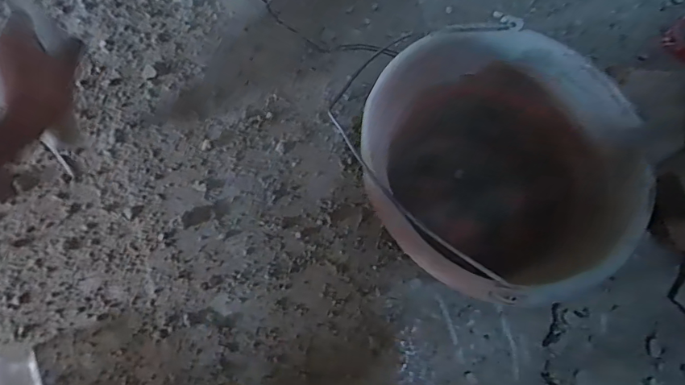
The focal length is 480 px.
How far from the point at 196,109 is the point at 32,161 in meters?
0.198

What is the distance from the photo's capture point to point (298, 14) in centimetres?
59.4

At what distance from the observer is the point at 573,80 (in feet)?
1.417

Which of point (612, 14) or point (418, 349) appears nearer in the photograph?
point (418, 349)

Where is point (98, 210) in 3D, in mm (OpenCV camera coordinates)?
(-282, 21, 552)

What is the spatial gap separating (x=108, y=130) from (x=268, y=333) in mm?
307

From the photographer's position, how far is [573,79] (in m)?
0.431

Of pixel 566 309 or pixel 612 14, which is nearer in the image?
pixel 566 309

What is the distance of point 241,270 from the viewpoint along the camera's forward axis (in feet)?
1.760

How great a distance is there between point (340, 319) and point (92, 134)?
0.363 metres

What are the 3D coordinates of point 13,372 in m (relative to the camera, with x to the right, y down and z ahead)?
(-0.352, 0.192, 0.510)

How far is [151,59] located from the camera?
1.923 feet

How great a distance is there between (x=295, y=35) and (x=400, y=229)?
13.18 inches

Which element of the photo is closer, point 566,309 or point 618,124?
point 618,124

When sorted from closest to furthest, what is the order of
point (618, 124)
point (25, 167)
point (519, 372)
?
point (618, 124), point (519, 372), point (25, 167)

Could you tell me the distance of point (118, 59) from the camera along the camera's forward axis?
1.920 feet

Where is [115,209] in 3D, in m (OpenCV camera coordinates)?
(-0.263, 0.019, 0.553)

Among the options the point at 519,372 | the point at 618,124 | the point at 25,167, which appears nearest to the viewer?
the point at 618,124

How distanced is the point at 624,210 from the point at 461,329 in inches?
8.44

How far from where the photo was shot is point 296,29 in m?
0.591

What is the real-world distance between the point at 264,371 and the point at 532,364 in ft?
0.941

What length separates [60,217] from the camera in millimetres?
549

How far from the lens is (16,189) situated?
1.819 feet
